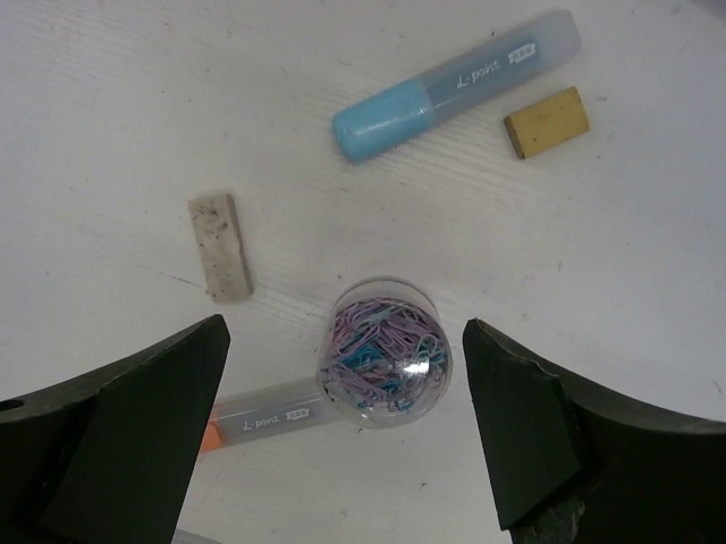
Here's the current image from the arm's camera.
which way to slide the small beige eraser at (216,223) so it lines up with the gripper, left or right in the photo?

right

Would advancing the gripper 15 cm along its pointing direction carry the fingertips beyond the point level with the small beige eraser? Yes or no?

yes

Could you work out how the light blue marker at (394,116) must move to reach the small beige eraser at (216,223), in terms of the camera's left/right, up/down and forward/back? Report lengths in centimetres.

8.8 cm to the left, 4.7 cm down and 2.0 cm forward

